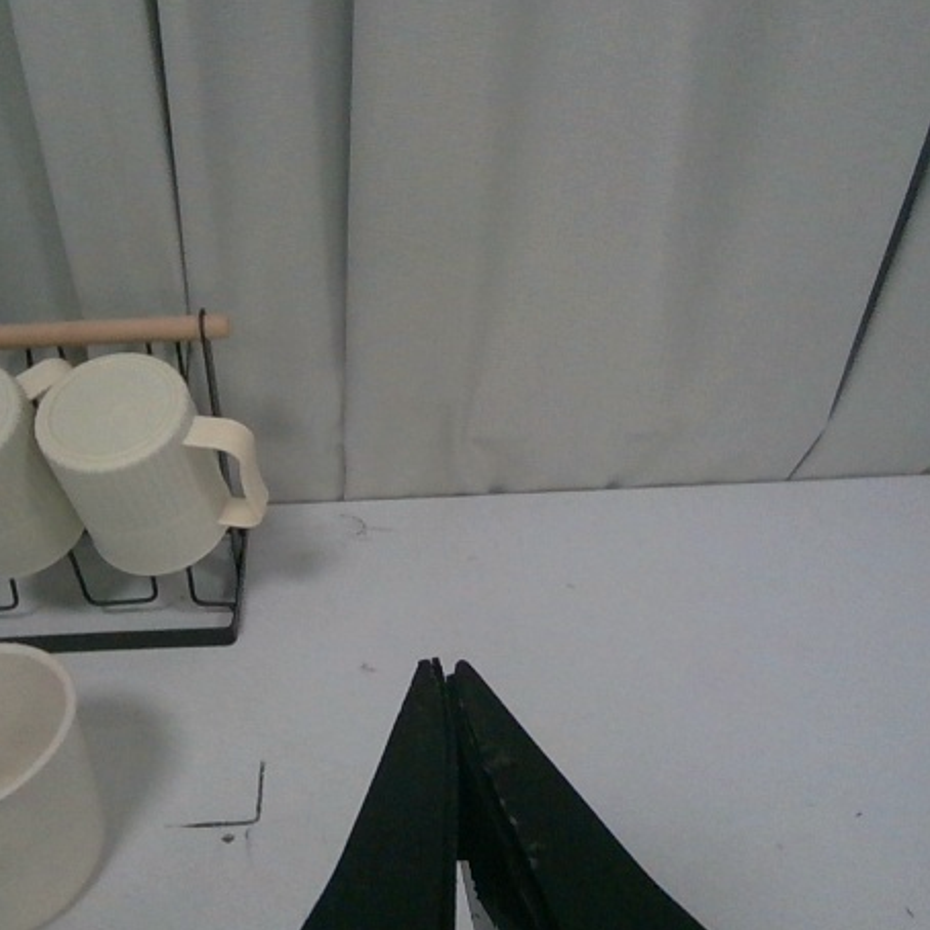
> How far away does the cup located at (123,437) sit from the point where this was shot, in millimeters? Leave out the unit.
375
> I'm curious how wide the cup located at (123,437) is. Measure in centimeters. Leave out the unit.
8.0
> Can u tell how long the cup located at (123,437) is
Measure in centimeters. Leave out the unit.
11.4
